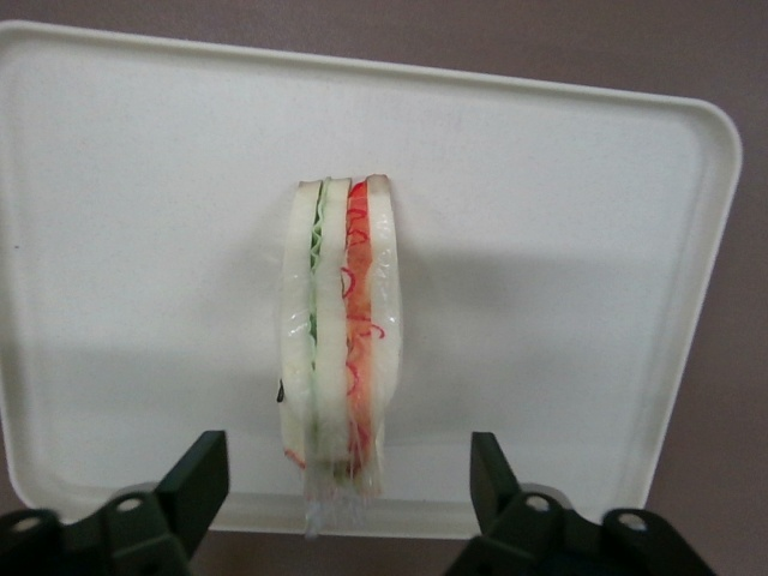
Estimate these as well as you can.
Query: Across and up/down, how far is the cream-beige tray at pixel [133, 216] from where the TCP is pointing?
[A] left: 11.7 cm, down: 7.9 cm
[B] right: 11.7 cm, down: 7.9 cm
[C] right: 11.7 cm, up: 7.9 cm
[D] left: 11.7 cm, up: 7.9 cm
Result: D
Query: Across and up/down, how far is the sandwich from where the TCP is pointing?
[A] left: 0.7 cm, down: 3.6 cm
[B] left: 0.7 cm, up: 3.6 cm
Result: B
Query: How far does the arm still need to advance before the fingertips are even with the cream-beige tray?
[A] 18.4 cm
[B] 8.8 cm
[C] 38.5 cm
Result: B
